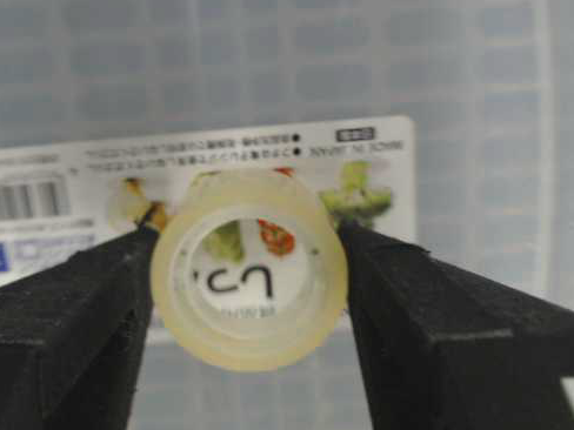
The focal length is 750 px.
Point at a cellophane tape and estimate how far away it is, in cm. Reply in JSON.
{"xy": [249, 284], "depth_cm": 18.2}
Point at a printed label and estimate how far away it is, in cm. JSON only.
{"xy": [42, 190], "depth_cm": 17.7}
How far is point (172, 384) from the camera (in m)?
0.192
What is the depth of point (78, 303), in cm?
11.3
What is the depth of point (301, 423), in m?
0.195
